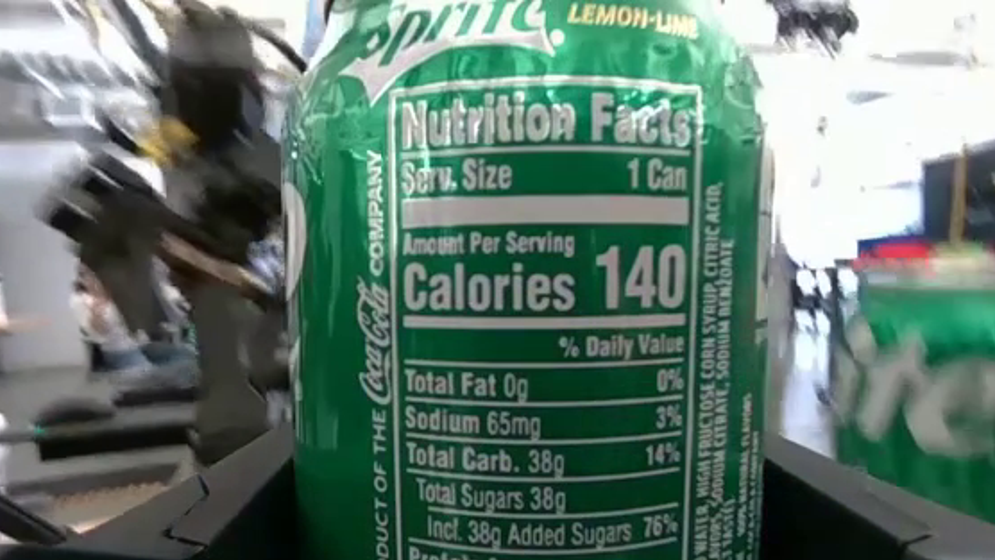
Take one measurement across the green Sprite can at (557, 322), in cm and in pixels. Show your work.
True span: about 5.8 cm
Opposite edges: (294, 322), (765, 322)
Apparent span = 765 - 294 = 471 px
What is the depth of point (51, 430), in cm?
95.0
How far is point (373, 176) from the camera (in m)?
0.064
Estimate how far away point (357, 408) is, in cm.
6.6
